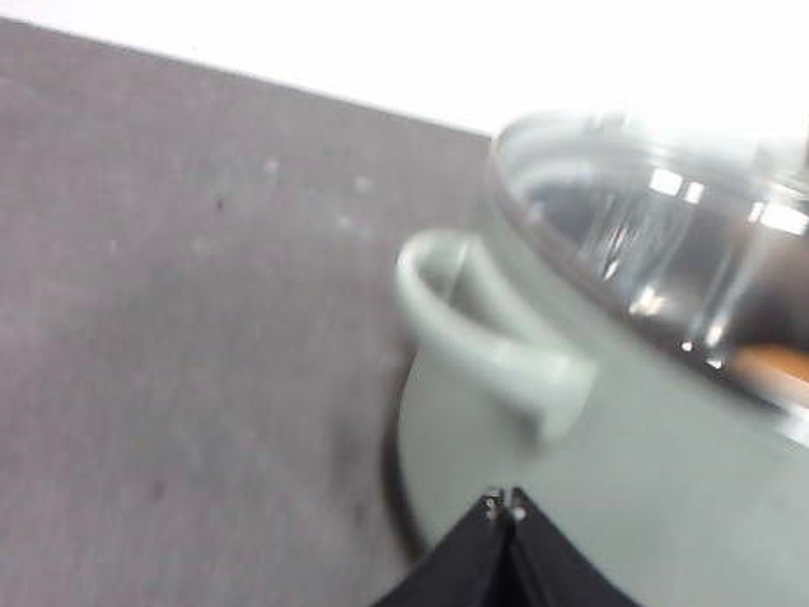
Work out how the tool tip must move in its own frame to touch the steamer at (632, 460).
Right by 0.033 m, down by 0.029 m and forward by 0.082 m
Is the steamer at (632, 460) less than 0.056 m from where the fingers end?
No
